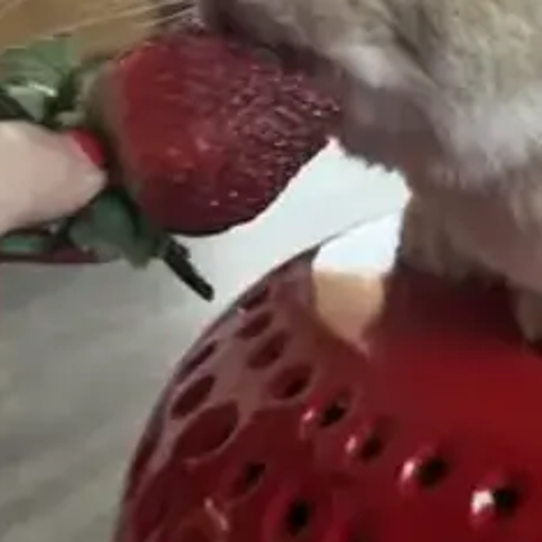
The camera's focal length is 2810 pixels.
The image puts the strawberry at (162, 139) at a depth of 44.9 cm.
The image puts the spot at (291, 365) at a depth of 50.6 cm.
The image puts the spot at (517, 70) at a depth of 44.7 cm.
The image puts the strawberry stem at a depth of 45.8 cm.
The image puts the spot at (524, 14) at a depth of 44.5 cm.
The image puts the spot at (483, 319) at a depth of 51.8 cm.
The distance from the strawberry at (162, 139) to the strawberry stem at (74, 116) is 1.8 cm.
